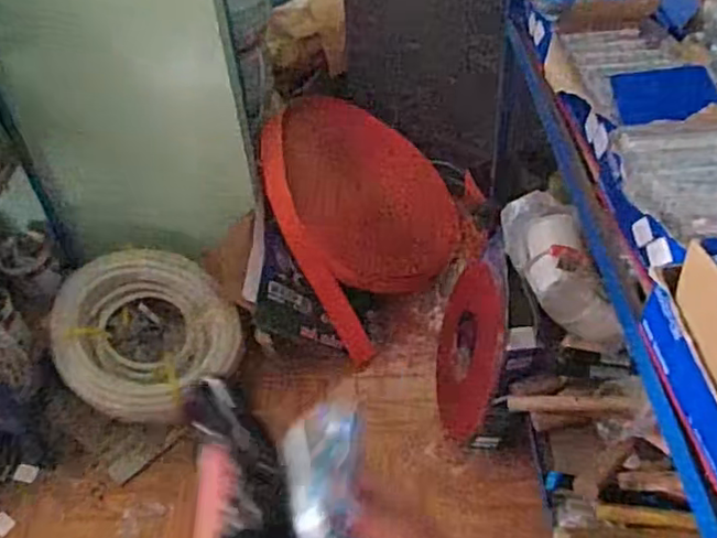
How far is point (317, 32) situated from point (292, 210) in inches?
27.51

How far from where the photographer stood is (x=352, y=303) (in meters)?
1.629

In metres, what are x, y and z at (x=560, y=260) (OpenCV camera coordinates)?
(0.344, -0.014, 1.173)

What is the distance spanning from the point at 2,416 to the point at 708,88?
1.400 meters

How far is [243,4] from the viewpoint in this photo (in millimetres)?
1586

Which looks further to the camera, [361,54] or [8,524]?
[361,54]

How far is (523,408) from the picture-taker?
4.056 ft

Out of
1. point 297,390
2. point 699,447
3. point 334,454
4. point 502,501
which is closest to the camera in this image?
point 334,454

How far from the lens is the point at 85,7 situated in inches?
51.59

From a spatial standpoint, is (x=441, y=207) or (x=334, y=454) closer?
(x=334, y=454)

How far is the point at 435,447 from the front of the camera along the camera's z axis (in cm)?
141.0

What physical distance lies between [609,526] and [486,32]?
120.3cm

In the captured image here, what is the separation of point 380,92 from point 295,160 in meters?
0.545

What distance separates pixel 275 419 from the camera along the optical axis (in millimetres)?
1467

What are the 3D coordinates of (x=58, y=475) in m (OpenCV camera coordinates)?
(-0.633, 0.436, 1.401)

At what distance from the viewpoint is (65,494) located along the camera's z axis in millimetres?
1346

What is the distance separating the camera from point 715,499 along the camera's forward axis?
0.555m

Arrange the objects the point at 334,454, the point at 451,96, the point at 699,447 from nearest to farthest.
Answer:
1. the point at 334,454
2. the point at 699,447
3. the point at 451,96

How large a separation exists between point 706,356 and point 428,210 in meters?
1.214

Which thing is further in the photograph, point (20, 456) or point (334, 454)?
point (20, 456)

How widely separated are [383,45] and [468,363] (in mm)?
1003

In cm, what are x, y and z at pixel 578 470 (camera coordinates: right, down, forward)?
(37.4, 34.2, 116.9)

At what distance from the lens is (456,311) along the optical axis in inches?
58.37
